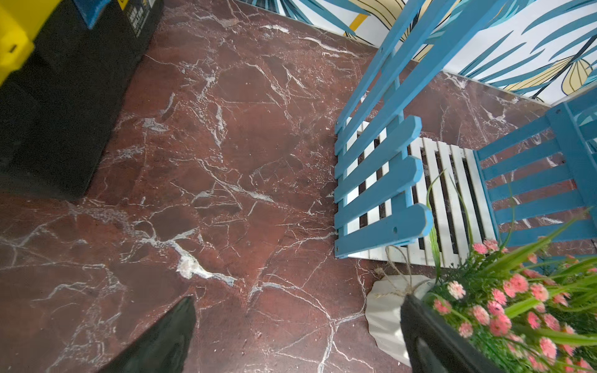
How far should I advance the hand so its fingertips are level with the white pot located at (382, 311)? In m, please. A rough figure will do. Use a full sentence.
Along the gripper's pointing direction, the white pot located at (382, 311) lies ahead of the fingertips by 0.09 m.
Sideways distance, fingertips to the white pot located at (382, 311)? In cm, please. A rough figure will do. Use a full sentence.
To line the gripper up with the white pot located at (382, 311), it needs to move 10 cm to the right.
